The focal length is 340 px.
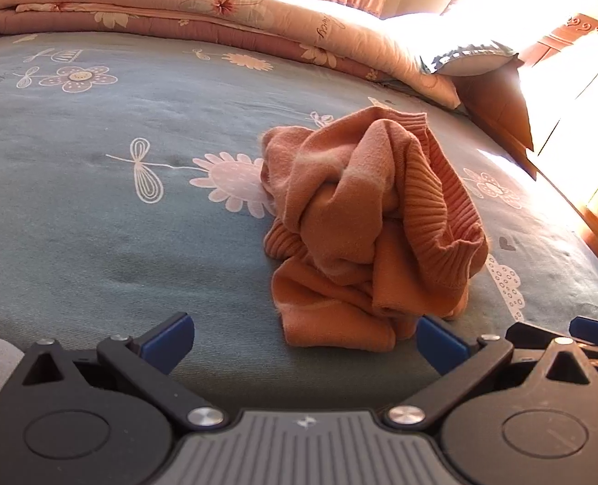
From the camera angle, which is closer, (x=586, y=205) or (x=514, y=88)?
(x=586, y=205)

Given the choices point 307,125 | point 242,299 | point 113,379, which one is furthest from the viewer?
point 307,125

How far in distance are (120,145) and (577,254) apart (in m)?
0.918

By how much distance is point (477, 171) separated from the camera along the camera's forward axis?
0.749 m

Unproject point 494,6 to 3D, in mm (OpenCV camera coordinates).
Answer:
(930, -1131, 1145)

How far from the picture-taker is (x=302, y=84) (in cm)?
82.7

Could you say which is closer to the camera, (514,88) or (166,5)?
(166,5)

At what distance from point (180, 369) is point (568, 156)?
110.5 centimetres

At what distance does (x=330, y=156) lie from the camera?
273mm

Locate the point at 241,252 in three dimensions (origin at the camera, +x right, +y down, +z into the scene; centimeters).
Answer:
(-5.7, 1.0, 34.1)

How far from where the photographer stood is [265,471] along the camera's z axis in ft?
0.145

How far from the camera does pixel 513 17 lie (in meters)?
1.028

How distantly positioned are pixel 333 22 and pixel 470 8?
98.8 centimetres

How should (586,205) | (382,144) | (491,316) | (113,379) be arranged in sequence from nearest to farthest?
(113,379), (382,144), (491,316), (586,205)

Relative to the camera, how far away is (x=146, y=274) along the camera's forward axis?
0.288 metres

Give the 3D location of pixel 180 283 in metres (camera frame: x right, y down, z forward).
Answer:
(-0.106, 0.037, 0.294)

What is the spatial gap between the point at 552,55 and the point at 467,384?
1366 mm

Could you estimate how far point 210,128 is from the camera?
51.0 cm

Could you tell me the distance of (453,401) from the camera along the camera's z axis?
0.063 meters

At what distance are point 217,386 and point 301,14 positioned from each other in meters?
1.084

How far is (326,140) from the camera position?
296mm

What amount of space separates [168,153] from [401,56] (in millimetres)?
966
